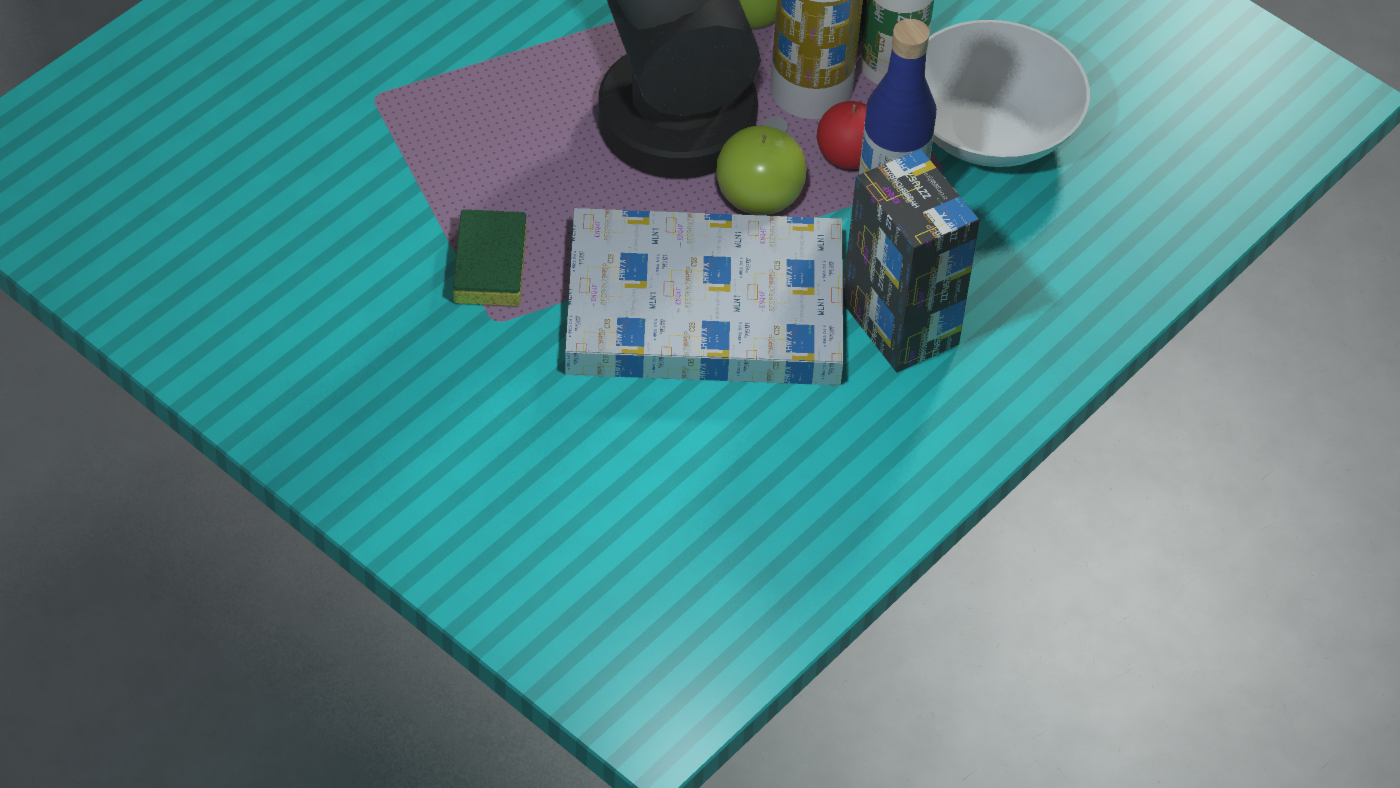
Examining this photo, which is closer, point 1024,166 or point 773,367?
point 773,367

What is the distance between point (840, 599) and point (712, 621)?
10.6cm

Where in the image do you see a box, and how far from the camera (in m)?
(909, 259), 2.511 m

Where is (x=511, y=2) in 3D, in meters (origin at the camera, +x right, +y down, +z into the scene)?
(-0.177, -0.367, 2.879)

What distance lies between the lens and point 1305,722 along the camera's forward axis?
3452mm

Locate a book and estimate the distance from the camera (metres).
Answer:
[705,297], 2.629 metres

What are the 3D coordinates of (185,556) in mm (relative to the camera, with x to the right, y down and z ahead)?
(-592, 187, 3535)

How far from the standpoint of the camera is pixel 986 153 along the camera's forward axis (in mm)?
2710

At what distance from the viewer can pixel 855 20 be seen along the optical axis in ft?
8.939

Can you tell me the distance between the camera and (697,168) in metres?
2.740

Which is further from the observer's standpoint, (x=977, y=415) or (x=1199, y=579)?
(x=1199, y=579)

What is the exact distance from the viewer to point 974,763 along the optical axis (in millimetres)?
3404

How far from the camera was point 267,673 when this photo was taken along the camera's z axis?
11.294 feet

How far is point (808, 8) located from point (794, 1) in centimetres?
1.4

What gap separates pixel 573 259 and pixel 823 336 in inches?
8.97

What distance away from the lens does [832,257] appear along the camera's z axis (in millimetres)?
2661

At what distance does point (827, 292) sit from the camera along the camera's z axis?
2637 mm

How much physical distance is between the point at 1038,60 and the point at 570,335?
53.6 cm

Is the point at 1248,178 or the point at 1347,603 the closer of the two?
the point at 1248,178
